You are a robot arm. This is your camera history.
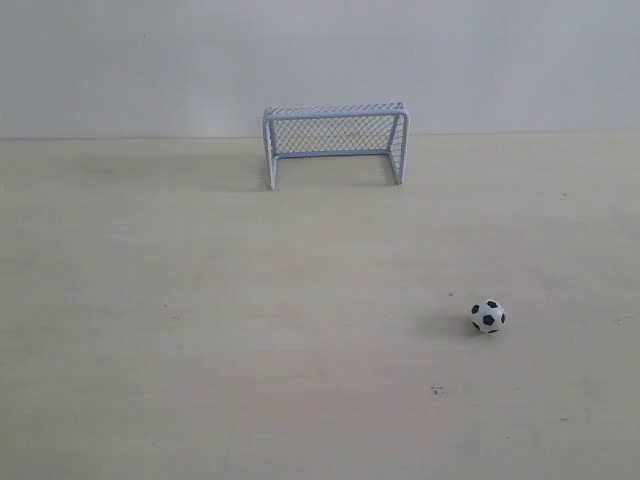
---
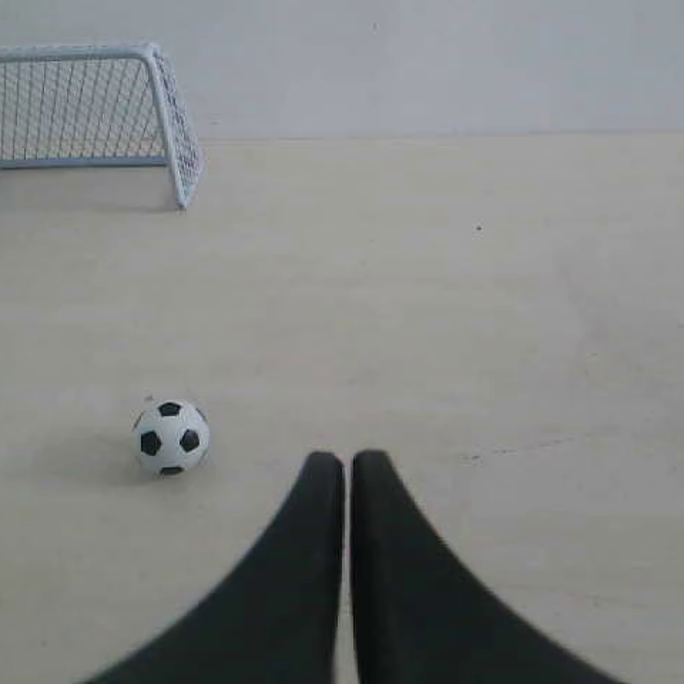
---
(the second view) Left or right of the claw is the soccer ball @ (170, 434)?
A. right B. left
B.
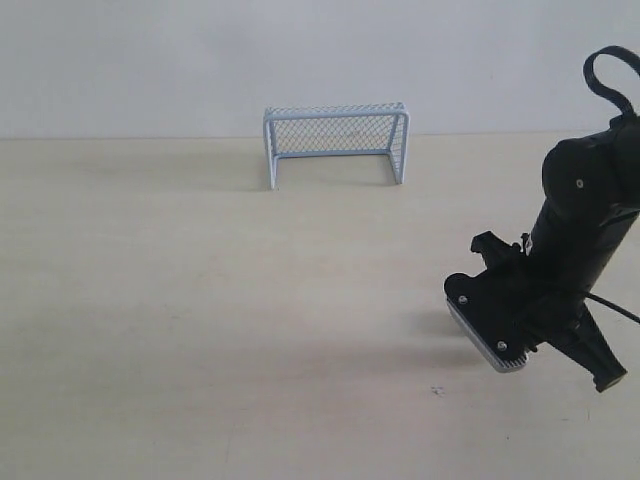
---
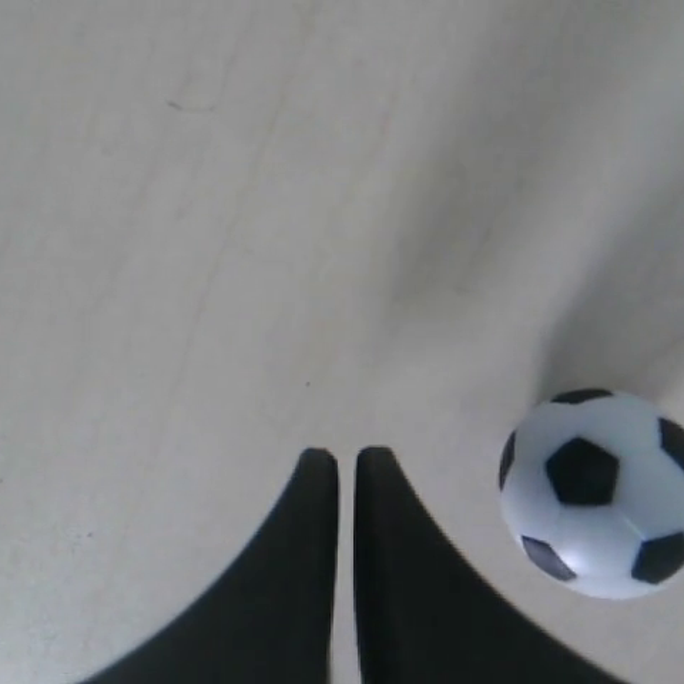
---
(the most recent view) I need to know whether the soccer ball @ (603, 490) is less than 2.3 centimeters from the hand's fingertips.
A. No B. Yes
A.
